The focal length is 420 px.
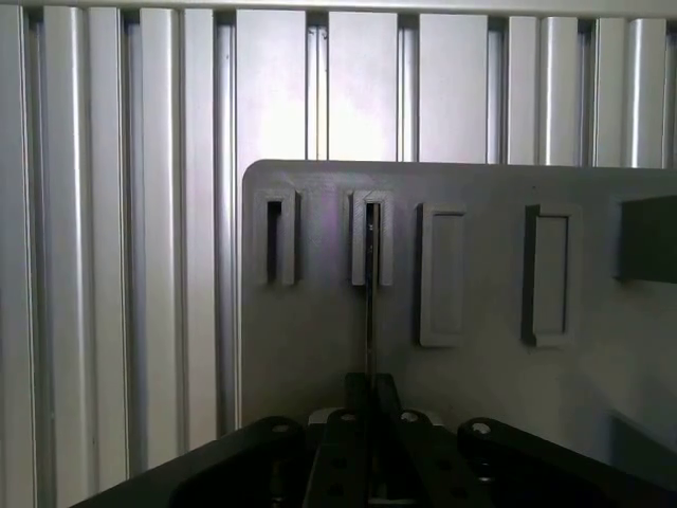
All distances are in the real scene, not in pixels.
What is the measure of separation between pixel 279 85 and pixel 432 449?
15.4 cm

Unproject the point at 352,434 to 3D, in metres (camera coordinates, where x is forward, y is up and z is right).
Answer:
(0.100, -0.042, 0.004)

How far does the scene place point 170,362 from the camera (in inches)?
7.12

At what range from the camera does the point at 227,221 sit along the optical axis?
7.14 inches

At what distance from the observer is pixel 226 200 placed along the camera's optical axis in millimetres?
181

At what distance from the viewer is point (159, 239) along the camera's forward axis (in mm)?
179

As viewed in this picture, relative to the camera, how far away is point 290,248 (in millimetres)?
153

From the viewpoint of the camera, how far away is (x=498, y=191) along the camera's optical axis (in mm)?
175

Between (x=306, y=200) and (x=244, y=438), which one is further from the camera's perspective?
(x=306, y=200)

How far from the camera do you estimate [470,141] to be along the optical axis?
0.183 meters

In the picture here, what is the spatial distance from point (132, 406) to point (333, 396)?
9.0 cm

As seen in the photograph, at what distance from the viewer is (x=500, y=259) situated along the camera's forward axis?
175 mm

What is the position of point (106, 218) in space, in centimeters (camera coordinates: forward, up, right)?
(17.9, 1.7, -10.0)

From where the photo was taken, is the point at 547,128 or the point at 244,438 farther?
the point at 547,128

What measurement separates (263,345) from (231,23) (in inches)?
5.52

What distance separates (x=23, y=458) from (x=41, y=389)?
0.100 feet

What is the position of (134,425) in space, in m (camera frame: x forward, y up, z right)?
(0.182, -0.074, -0.090)

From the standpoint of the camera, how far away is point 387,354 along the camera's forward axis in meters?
0.175

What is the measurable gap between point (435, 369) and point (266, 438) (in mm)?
100

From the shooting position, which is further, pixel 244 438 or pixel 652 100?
pixel 652 100

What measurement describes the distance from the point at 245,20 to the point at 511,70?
0.387ft
